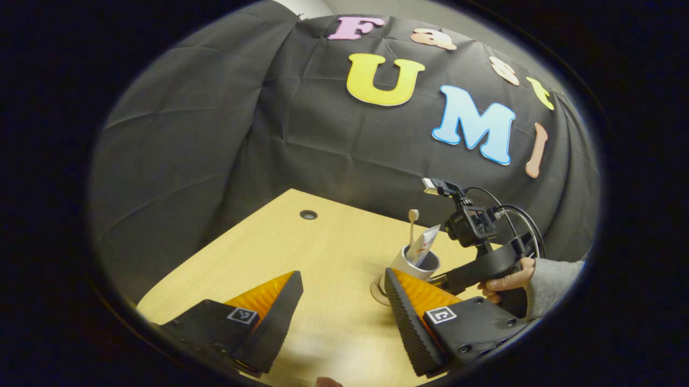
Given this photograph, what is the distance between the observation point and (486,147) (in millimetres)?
550

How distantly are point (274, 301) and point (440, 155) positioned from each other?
0.766m

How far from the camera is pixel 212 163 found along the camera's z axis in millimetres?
627

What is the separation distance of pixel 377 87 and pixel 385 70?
0.377ft

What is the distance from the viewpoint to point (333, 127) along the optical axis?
70.0cm

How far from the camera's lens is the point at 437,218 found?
0.720 m

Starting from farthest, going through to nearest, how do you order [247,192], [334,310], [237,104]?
[247,192] → [237,104] → [334,310]

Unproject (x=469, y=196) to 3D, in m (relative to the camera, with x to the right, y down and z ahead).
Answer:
(0.569, -0.008, 0.635)

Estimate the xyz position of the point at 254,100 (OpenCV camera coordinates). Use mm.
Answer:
(-484, -594, 692)

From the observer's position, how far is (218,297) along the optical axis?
0.202 meters

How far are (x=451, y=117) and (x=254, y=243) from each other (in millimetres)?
882

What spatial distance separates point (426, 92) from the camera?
1.802 feet

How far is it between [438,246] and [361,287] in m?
0.389

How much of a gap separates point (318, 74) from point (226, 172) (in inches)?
28.41

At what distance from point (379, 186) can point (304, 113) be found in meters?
0.520

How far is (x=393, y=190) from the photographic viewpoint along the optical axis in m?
0.734

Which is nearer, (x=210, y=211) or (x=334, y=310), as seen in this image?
(x=334, y=310)

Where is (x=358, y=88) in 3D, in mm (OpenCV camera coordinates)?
(60, -546, 615)

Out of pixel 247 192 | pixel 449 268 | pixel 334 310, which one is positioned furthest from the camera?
pixel 247 192

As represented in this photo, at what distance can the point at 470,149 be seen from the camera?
0.586 meters

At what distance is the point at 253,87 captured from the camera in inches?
24.83

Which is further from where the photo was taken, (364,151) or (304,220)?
(364,151)

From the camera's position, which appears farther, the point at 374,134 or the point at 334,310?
the point at 374,134
